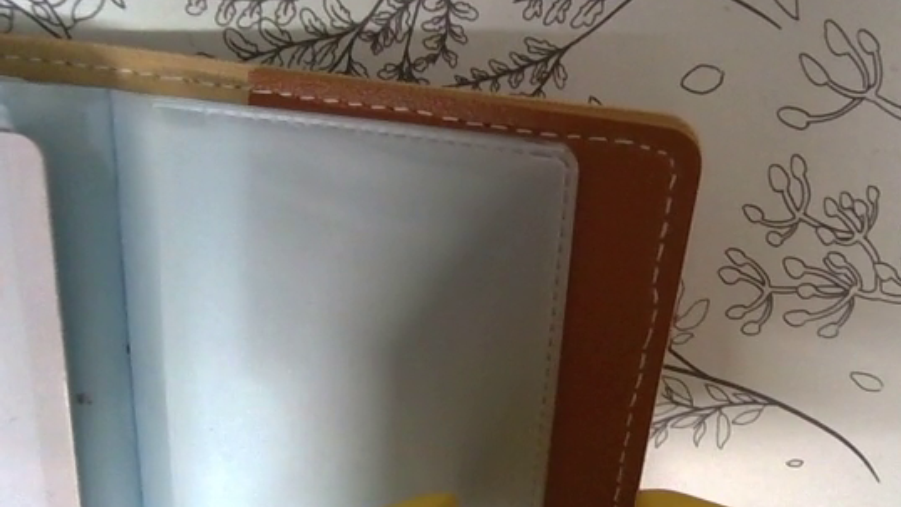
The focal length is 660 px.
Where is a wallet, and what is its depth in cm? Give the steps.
Position in the image: (352, 297)
Edges: (62, 336), (653, 407)
Span in pixels = √((653 − 62)² + (407 − 336)²) = 595 px
Physical span ≈ 8.6 cm
Distance = focal length × physical span / span in pixels = 660 × 8.6 / 595 = 9.5 cm
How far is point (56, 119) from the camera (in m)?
0.086
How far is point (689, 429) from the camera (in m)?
0.116
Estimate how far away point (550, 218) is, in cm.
8.7
